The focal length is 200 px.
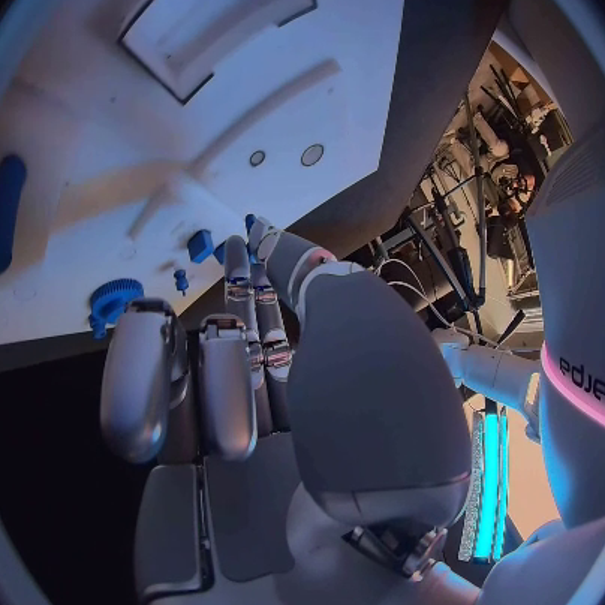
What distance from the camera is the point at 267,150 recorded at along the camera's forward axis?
13.2 cm

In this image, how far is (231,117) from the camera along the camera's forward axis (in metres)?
0.100

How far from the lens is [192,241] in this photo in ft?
0.560

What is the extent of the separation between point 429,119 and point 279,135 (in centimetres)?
19.6

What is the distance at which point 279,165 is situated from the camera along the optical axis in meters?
0.152

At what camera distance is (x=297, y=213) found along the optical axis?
0.811 feet

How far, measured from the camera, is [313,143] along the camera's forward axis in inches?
5.82

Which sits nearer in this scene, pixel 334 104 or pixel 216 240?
pixel 334 104

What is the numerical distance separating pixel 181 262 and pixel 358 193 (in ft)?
0.845

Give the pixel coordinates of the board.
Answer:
(132, 135)

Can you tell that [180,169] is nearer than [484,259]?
Yes

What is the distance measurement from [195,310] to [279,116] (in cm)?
34.7

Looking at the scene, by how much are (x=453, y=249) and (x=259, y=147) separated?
0.764 meters

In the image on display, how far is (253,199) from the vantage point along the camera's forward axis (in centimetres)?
17.6

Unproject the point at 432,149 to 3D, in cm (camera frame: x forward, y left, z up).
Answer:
(24.6, -20.3, 19.7)

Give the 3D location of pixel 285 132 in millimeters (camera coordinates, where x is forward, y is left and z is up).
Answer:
(125, 13, 97)

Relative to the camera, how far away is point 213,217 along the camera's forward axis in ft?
0.547
